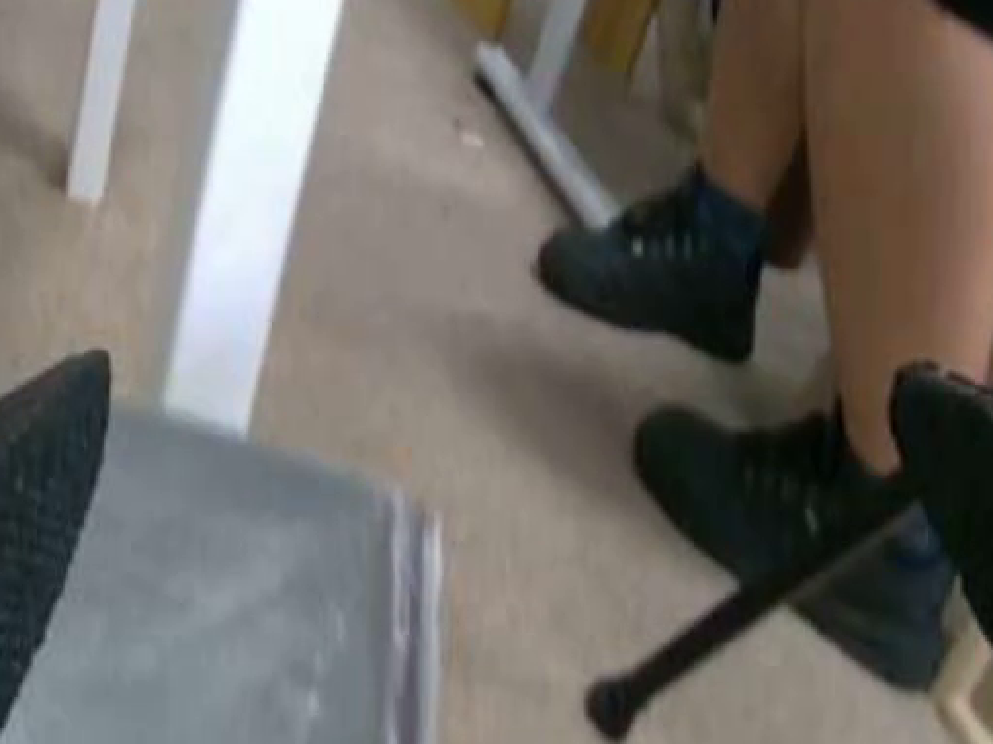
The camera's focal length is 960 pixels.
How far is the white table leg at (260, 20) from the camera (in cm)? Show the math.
Real size ≈ 3.6 cm
Edges: (215, 11), (334, 35)
Size in the image = √((334 − 215)² + (35 − 11)²) = 121 px
Distance from the camera = focal length × real size ÷ size in the image = 960 × 3.6 ÷ 121 = 28.6 cm
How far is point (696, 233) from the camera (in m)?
1.112
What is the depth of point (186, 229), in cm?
30.1
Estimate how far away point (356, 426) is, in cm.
78.5
